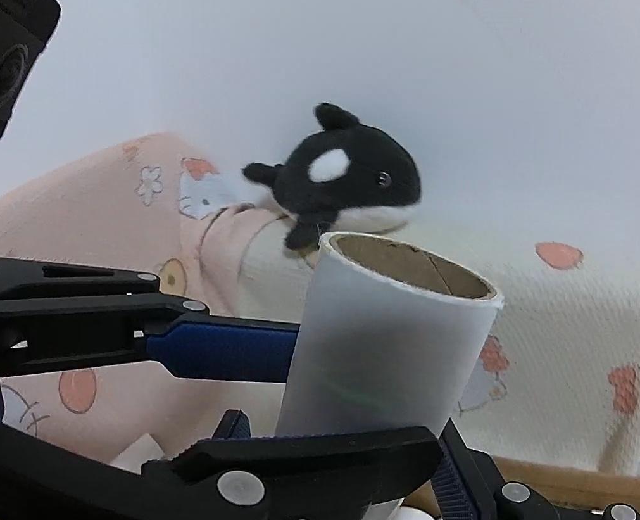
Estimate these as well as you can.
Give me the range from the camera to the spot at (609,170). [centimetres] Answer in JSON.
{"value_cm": 34.4}
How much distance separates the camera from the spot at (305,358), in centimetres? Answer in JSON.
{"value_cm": 9.2}
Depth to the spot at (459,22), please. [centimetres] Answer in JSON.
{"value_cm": 35.7}
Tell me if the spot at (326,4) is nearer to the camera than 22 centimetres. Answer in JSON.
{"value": false}
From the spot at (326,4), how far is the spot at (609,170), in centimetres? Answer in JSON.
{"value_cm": 38.9}
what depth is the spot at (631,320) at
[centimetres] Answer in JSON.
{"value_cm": 27.4}
